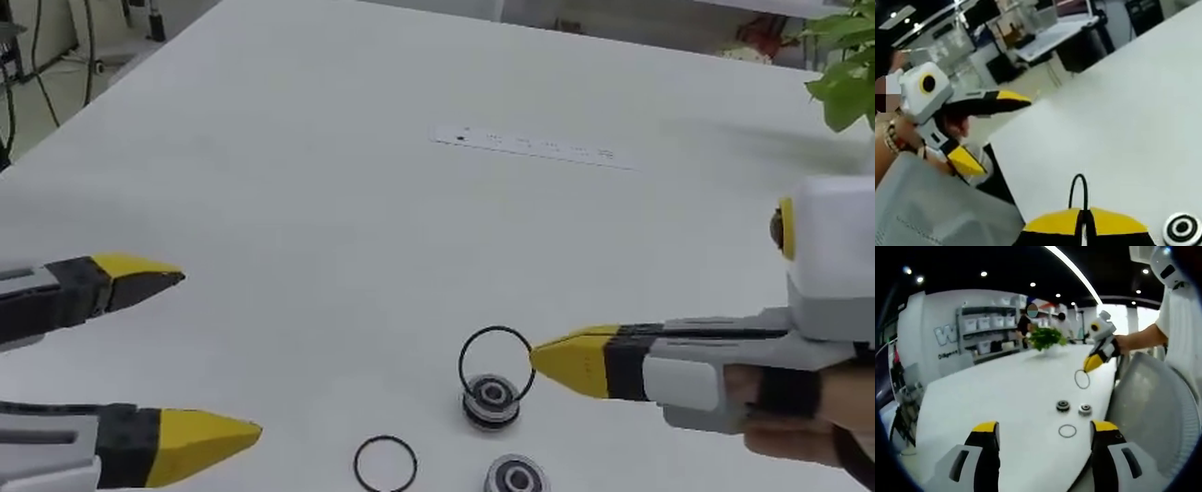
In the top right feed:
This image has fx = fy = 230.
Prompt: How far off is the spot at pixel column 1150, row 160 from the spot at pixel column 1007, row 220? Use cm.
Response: roughly 22.6 centimeters

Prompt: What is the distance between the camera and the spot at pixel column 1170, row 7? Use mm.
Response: roughly 1877 millimeters

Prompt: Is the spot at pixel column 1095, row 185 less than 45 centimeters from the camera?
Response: yes

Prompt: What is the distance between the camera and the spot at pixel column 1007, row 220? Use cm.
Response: roughly 33.3 centimeters

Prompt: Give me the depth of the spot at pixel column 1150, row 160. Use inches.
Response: roughly 11.3 inches

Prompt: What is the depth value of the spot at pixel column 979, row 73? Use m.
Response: roughly 3.784 meters

